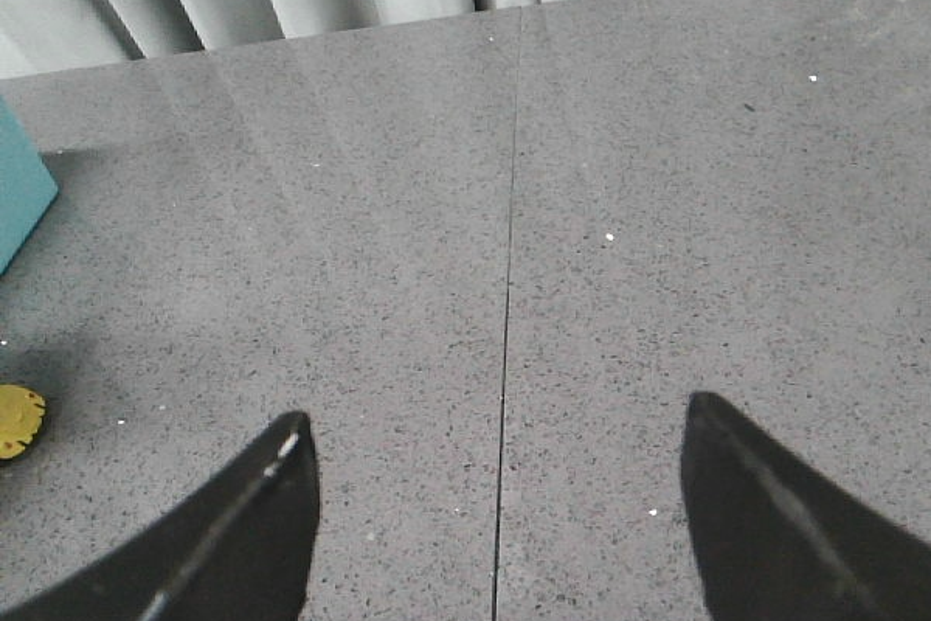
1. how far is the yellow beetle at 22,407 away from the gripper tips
about 0.416m
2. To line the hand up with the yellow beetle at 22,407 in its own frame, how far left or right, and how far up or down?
0.268m left / 0.163m down
